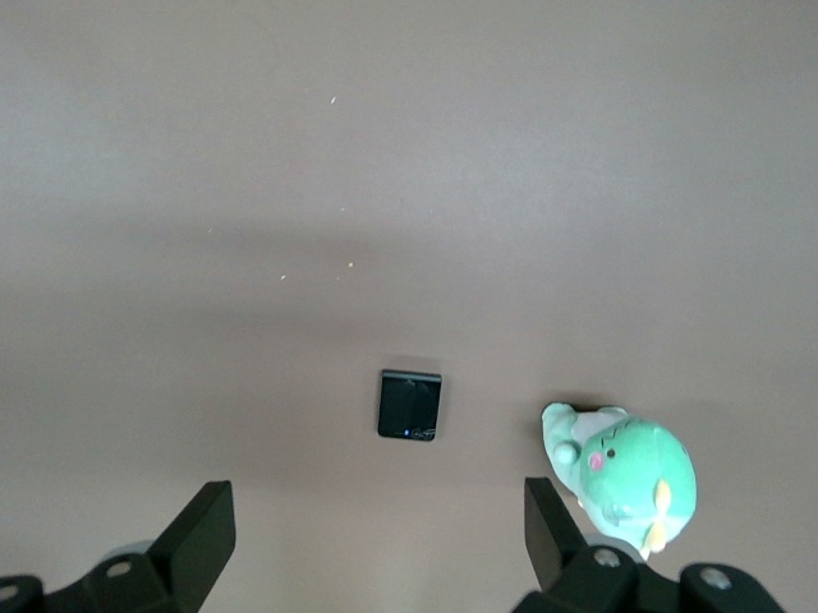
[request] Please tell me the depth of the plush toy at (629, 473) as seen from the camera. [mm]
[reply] I'd estimate 439 millimetres.
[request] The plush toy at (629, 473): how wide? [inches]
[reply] 5.9 inches wide.
